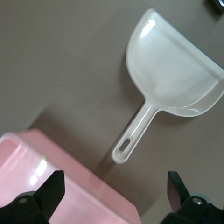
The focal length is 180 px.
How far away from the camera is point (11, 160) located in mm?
411

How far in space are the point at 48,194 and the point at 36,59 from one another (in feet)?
1.102

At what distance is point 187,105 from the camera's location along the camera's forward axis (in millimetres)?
401

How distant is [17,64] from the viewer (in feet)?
1.296

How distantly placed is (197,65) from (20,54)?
1.256 feet

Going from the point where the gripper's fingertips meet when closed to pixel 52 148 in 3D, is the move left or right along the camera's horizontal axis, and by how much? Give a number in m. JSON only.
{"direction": "left", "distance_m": 0.120}

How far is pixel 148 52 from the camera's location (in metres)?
0.390

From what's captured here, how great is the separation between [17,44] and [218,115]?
1.542 ft

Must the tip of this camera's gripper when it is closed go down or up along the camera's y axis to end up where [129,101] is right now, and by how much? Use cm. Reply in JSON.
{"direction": "up", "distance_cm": 8.6}

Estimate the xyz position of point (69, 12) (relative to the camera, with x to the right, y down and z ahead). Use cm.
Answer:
(-8.8, -20.8, 38.6)

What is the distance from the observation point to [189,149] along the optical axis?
41.2 centimetres

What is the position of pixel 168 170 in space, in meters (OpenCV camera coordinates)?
(0.134, 0.138, 0.416)

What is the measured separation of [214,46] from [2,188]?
0.572 metres

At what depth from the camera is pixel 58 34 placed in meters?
0.390

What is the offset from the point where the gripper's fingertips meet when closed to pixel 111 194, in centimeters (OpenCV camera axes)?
(-0.5, 11.1, 22.1)

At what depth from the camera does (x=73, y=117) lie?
1.326ft

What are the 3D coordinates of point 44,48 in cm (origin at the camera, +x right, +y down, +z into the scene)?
(-14.1, -13.3, 39.2)

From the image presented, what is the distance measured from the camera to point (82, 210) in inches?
16.61

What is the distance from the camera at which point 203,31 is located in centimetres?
39.0

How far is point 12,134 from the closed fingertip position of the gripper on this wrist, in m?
0.219

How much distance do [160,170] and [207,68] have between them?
0.259 metres
